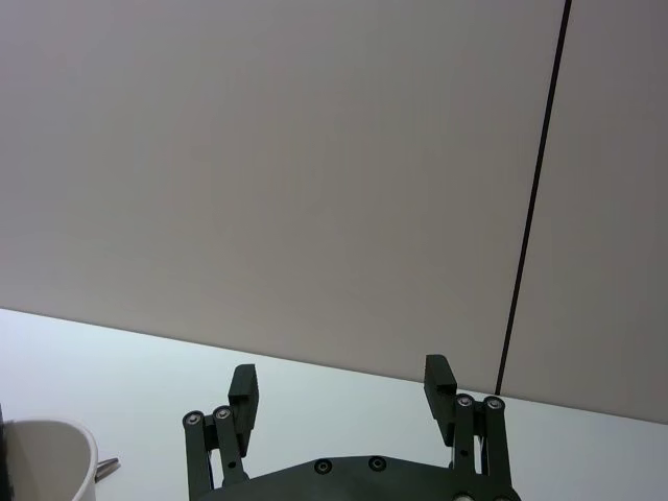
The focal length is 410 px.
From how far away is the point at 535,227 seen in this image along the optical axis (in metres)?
0.320

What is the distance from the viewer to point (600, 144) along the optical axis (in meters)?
0.286

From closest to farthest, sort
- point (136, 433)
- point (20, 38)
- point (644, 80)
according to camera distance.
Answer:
1. point (644, 80)
2. point (136, 433)
3. point (20, 38)

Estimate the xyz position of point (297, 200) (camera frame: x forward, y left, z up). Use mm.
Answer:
(377, 31, 46)

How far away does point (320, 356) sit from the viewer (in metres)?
0.432

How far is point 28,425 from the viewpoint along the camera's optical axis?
18.9cm

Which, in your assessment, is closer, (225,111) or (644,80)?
(644,80)

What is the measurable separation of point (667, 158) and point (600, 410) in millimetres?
220

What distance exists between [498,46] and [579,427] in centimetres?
30.9

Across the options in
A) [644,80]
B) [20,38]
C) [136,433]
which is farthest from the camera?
[20,38]

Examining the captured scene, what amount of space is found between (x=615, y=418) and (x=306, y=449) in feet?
0.864

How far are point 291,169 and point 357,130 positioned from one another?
0.229 feet

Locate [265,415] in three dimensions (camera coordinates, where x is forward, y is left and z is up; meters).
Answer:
(0.365, 0.059, -0.147)

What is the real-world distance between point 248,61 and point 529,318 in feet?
1.060

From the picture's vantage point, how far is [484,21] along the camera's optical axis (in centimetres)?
28.1

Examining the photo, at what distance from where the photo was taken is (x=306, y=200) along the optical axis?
0.375 metres

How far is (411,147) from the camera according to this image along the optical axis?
328 millimetres

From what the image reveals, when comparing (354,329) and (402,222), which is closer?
(402,222)

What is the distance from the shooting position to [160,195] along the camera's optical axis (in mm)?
423

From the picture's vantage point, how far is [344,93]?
0.329 metres

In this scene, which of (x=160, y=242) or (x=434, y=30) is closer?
(x=434, y=30)

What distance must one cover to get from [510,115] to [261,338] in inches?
12.67

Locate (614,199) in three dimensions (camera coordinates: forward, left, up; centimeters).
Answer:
(29.6, -20.5, 3.7)
